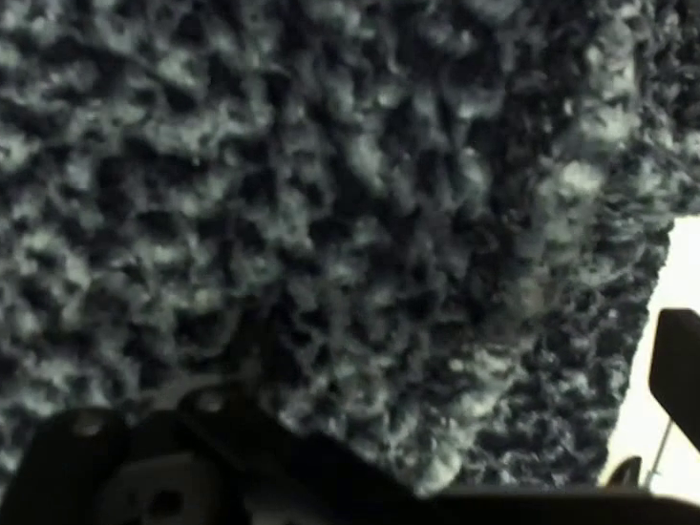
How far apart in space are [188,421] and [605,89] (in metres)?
0.101

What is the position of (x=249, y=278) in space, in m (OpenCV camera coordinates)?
(-0.020, 0.003, 0.140)

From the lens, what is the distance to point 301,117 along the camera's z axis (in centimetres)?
13.5

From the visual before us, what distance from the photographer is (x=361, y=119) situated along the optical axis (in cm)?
13.3

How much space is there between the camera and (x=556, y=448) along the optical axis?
0.878 ft

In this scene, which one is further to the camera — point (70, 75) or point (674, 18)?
point (674, 18)

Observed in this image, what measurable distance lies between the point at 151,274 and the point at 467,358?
0.072 metres

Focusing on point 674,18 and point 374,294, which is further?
point 674,18

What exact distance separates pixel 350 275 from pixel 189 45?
2.16 inches

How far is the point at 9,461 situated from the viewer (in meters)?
0.146

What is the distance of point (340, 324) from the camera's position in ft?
0.475

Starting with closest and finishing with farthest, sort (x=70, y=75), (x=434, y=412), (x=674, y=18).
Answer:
1. (x=70, y=75)
2. (x=434, y=412)
3. (x=674, y=18)

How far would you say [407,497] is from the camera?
8.8cm

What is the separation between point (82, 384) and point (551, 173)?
0.105 m

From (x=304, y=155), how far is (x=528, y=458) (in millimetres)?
178

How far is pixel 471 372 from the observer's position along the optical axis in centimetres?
16.4

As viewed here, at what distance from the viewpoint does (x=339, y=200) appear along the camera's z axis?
138mm

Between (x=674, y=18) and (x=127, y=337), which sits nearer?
(x=127, y=337)

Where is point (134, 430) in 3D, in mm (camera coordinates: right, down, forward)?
(-36, 28, 115)

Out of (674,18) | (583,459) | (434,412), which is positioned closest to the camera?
(434,412)

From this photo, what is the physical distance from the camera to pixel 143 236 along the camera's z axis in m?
0.137

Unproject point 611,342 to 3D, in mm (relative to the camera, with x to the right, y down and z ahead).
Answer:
(100, 30, 273)
